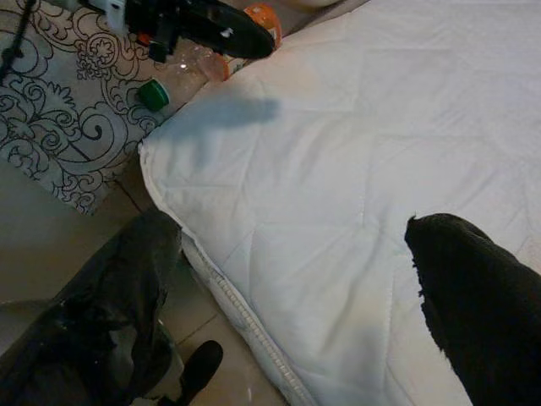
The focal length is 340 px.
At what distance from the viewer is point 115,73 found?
348mm

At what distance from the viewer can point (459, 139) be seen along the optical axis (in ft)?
0.96

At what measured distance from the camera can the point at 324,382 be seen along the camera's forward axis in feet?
0.81

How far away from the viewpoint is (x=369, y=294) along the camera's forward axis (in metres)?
0.25

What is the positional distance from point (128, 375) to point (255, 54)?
260mm

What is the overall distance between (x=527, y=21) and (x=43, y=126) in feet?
1.65

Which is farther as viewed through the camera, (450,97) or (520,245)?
(450,97)

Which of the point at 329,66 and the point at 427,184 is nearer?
the point at 427,184

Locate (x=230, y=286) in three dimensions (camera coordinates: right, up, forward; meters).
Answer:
(-0.037, -0.081, 0.326)

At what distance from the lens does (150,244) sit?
0.268ft

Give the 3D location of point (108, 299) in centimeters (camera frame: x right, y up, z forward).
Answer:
(-3.0, -1.8, 6.3)

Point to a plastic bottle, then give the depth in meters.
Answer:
(199, 59), 0.376 meters

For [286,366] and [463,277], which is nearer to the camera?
[463,277]

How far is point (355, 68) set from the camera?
0.36 m

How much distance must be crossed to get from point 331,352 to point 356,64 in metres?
0.28

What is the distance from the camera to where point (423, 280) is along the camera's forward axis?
0.10 metres

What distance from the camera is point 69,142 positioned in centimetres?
34.2

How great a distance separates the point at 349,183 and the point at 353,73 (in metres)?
0.14
